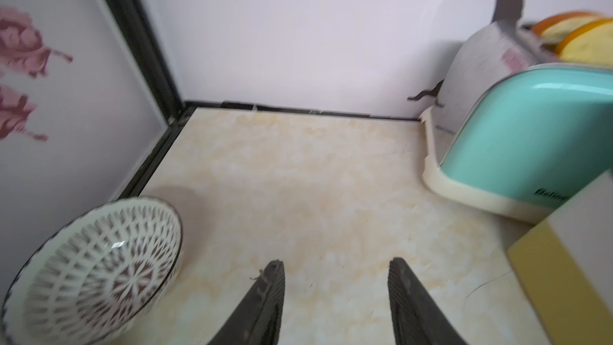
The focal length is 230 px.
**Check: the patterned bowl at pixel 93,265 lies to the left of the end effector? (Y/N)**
Y.

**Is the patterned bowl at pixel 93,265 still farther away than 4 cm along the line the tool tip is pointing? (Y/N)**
Y.

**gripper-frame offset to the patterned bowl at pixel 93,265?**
Left by 22.6 cm; down by 10.6 cm; forward by 8.3 cm.

